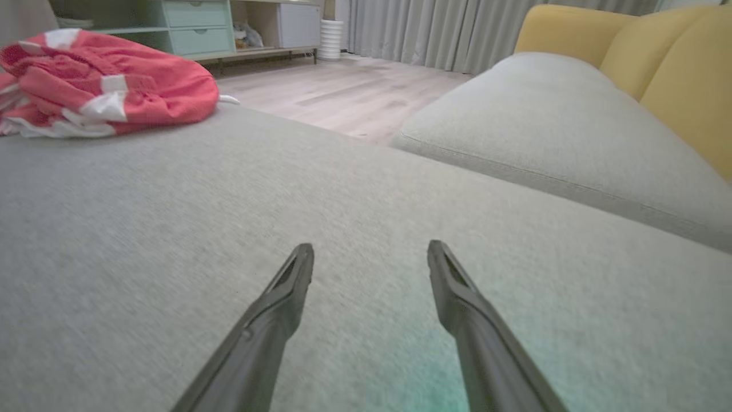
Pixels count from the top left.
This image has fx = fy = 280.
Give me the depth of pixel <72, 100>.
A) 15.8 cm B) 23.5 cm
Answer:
B
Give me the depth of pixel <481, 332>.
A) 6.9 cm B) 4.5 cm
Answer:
A
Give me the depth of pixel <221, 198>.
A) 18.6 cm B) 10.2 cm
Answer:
A
